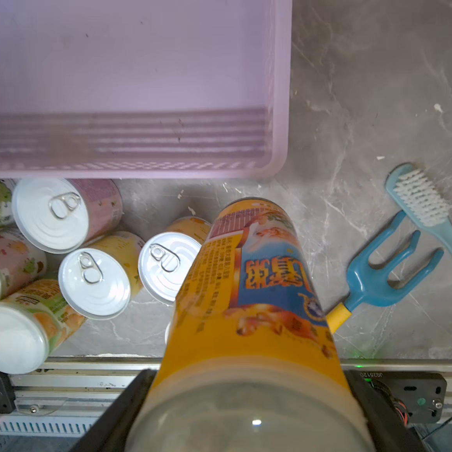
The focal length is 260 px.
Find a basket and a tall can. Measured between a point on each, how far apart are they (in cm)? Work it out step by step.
Basket: pixel (7, 88), depth ≈ 28.4 cm
Tall can: pixel (18, 331), depth ≈ 26.1 cm
Offset in the image plane ≈ 24.0 cm
Depth offset = 28.4 − 26.1 = 2.3 cm
Total distance = √(offset in the image plane² + depth offset²) = √(24.0² + 2.3²) = 24.1 cm
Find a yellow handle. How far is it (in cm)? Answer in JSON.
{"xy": [339, 315], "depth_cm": 31.4}
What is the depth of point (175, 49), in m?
0.264
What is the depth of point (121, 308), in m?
0.278
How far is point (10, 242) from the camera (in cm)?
30.3
